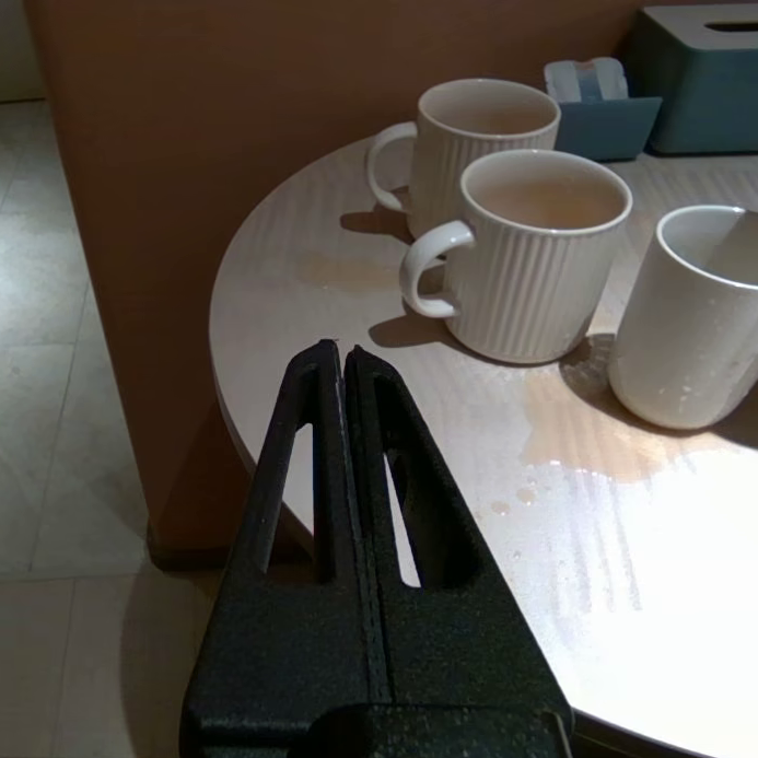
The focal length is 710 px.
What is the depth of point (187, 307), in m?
0.857
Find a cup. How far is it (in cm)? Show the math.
Location: (711, 346)
Opposite edges: (672, 428), (755, 212)
Span in the image = sqrt((755 - 672)**2 + (428 - 212)**2) = 231 px
Actual span ~ 12.0 cm
Depth = focal length * actual span / span in the image = 710 * 12.0 / 231 = 36.9 cm
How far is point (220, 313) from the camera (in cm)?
47.3
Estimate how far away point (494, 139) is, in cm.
44.9
